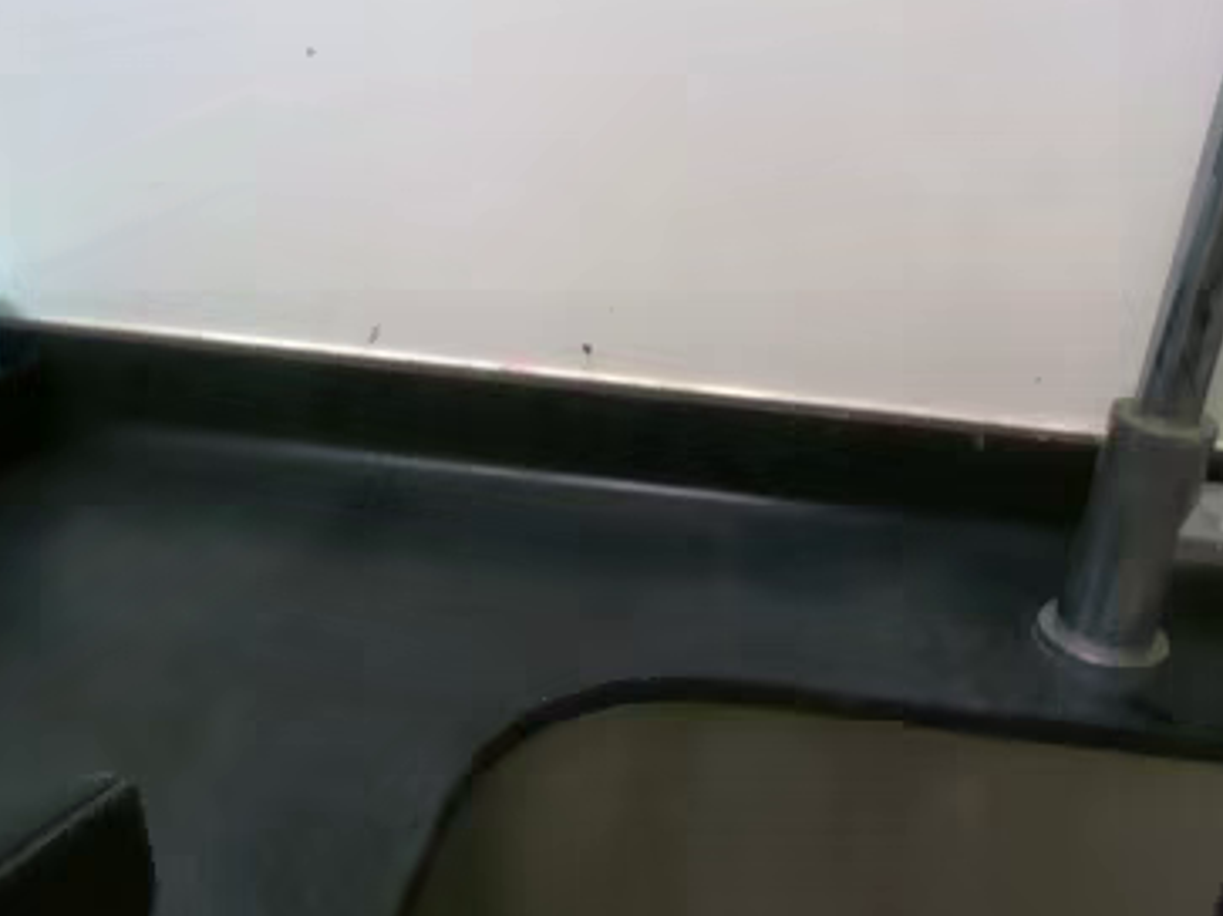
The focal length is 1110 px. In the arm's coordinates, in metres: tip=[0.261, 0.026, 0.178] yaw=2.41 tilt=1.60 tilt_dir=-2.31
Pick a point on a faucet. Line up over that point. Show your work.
Faucet: at (1221, 260)
Spot straight below the gripper: below the image
Offset right in the image ~ 0.179 m
Offset up in the image ~ 0.291 m
Image right, in the arm's axes = (cos(yaw), sin(yaw)) = (cos(2.41), sin(2.41)) = (-0.744, 0.668)
Image up, in the arm's axes = (-sin(yaw), cos(yaw)) = (-0.668, -0.744)
Move = offset right * image right + offset up * image up = 0.179 * (-0.744, 0.668) + 0.291 * (-0.668, -0.744) = (-0.328, -0.097) m
Target = tip + move = (0.261, 0.026) + (-0.328, -0.097) = (-0.067, -0.071) m
Length of the move = sqrt((-0.328)**2 + (-0.097)**2) = 0.342 m
Lined up before the move (within 0.02 m)? 0.342 >= 0.02, so no
